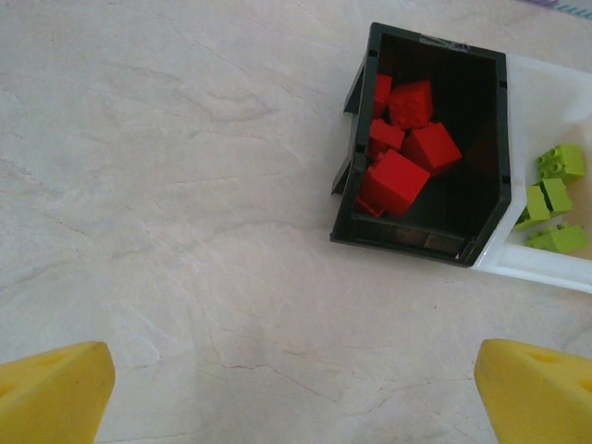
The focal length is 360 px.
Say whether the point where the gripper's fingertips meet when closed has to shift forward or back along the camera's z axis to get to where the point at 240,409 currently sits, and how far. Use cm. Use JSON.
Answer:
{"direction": "forward", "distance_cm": 17.8}

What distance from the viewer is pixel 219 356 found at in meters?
0.281

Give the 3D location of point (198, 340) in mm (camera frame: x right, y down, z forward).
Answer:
(-72, 92, 283)

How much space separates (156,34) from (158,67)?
1.61 inches

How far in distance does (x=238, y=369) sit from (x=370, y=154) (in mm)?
215

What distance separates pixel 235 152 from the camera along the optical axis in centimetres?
33.7

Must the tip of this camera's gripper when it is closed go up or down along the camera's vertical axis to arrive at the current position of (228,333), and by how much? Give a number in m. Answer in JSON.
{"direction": "down", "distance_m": 0.052}

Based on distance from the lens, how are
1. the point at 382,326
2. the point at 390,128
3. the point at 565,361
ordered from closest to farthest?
the point at 565,361 < the point at 382,326 < the point at 390,128

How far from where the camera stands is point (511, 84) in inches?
11.74

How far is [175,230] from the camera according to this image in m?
0.308

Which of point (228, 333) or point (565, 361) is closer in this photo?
point (565, 361)

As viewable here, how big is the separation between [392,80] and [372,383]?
0.891ft

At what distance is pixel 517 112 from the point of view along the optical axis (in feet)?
0.952

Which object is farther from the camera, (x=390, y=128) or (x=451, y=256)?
(x=390, y=128)

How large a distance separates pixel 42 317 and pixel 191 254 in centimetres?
12.0

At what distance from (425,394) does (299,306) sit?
0.123 m

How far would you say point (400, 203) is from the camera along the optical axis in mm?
287

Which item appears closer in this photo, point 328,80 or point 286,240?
point 286,240

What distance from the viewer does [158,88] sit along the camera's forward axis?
0.348 m

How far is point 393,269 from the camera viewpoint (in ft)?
1.048

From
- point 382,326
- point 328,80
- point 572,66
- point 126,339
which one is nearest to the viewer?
point 126,339

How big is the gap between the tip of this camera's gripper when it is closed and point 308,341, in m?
0.209

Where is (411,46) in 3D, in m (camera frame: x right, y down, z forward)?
(0.103, -0.151, 0.308)

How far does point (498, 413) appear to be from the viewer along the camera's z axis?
85 mm

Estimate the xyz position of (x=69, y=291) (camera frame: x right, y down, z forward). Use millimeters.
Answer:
(-173, 54, 283)

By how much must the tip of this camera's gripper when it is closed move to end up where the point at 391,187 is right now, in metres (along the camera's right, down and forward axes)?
(0.077, -0.063, 0.186)

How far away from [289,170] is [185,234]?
11.0cm
